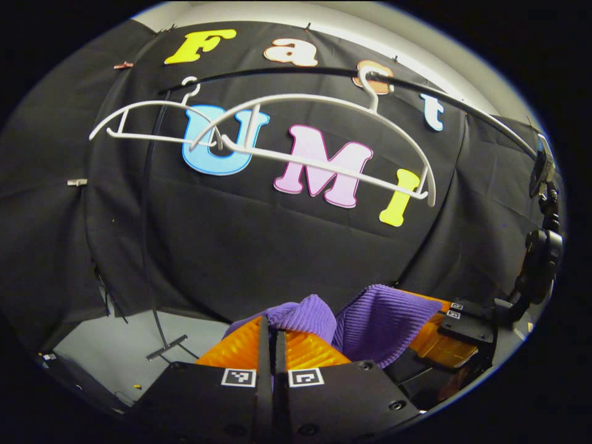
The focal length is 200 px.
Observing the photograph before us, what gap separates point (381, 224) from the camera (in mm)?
838

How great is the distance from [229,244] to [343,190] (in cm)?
53.2

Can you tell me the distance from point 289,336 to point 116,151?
1.009 metres

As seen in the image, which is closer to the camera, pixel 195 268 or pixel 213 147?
pixel 213 147

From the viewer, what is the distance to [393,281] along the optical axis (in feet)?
3.264

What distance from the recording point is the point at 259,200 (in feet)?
2.399

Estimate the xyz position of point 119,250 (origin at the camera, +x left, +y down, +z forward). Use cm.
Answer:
(89.8, 16.0, 70.5)

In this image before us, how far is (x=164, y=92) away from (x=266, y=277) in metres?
0.900

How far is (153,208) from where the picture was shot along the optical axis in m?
0.692

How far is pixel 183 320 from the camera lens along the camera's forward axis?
883mm

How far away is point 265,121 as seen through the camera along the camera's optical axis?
63.3cm

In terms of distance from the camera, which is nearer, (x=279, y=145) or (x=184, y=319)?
(x=279, y=145)

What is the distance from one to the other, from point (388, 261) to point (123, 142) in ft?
4.693

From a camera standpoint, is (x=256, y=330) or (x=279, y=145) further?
(x=279, y=145)

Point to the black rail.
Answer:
(451, 102)

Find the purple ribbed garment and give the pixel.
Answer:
(370,321)

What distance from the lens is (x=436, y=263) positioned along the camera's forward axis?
875 mm

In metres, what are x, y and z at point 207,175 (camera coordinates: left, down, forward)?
(0.329, -0.204, 0.672)

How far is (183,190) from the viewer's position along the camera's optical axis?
2.236ft
